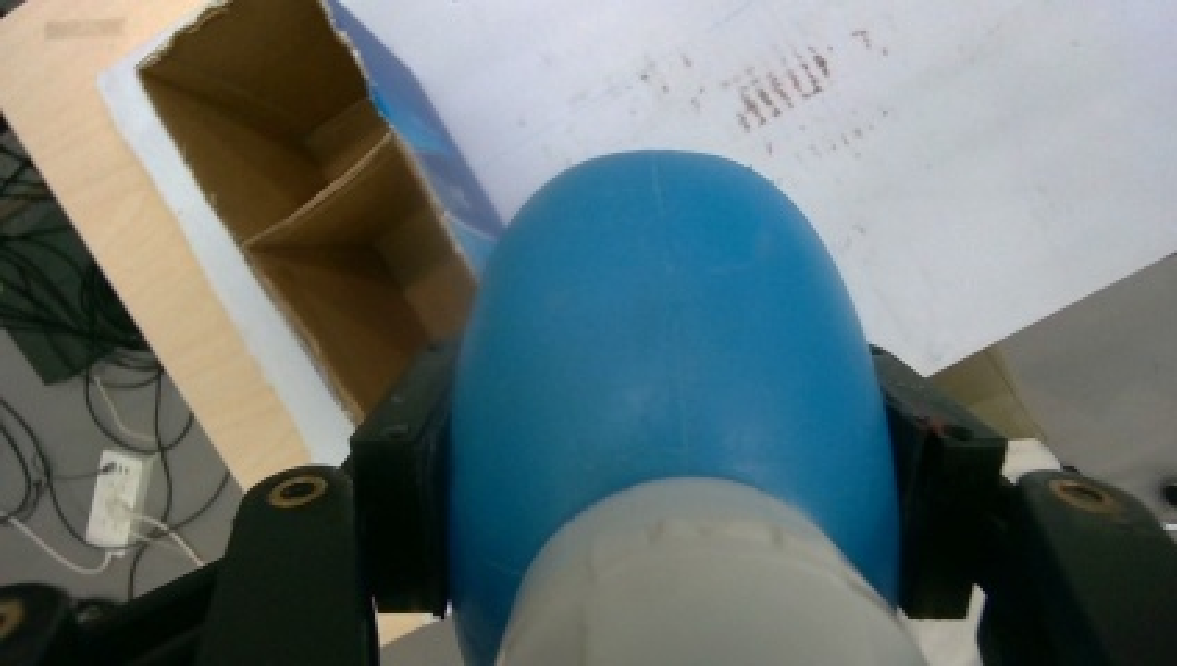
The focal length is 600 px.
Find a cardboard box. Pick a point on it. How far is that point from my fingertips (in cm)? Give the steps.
Where the fingertips would meet: at (643, 369), depth ≈ 11.2 cm
Cardboard box: at (328, 281), depth ≈ 36.6 cm
Ahead = object depth - fingertip depth = 36.6 - 11.2 = 25.4 cm
Right of the fingertips ≈ -16.8 cm
Down from the fingertips ≈ -3.9 cm
Total distance = sqrt(ahead^2 + right^2 + down^2) = sqrt(25.4^2 + (-16.8)^2 + (-3.9)^2) = 30.7 cm
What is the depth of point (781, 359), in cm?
7.5
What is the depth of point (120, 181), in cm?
49.7
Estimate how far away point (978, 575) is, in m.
0.077
